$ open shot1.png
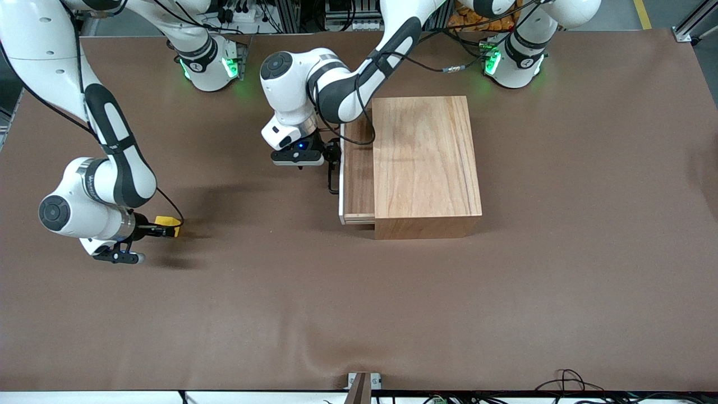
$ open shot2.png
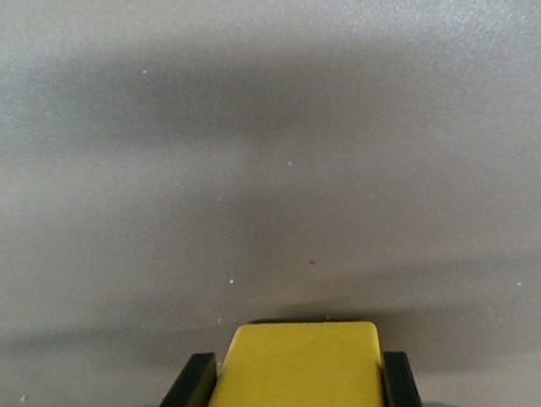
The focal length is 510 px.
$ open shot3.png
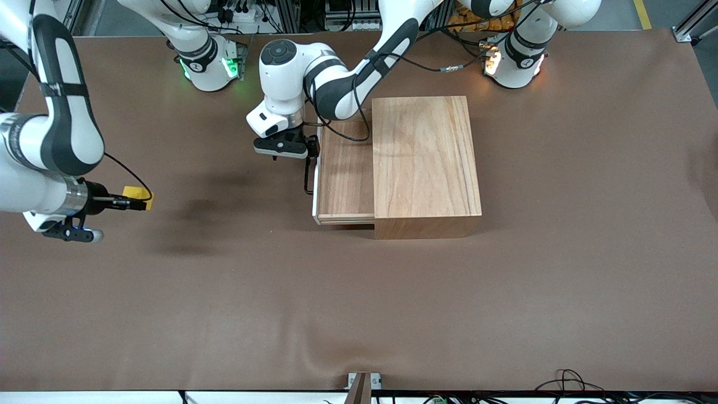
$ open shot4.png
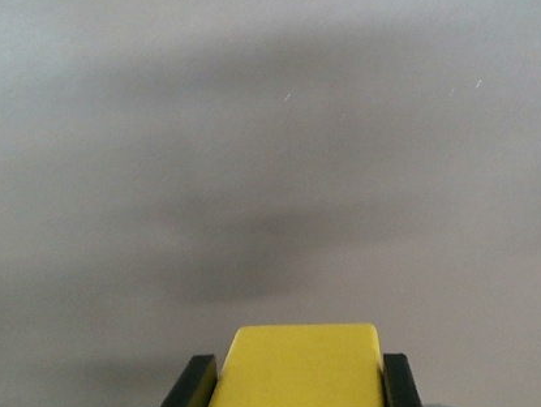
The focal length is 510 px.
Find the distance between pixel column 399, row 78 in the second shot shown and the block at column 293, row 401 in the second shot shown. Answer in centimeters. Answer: about 9.7 centimetres
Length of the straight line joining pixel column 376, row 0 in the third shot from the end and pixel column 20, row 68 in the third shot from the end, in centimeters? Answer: about 11.4 centimetres
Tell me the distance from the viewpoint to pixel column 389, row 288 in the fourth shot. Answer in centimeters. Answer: about 34.5 centimetres
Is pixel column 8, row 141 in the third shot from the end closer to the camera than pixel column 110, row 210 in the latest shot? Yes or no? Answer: yes
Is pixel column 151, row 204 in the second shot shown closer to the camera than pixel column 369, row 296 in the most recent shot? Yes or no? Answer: yes
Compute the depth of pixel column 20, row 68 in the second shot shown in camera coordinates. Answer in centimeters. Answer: about 16.9 centimetres
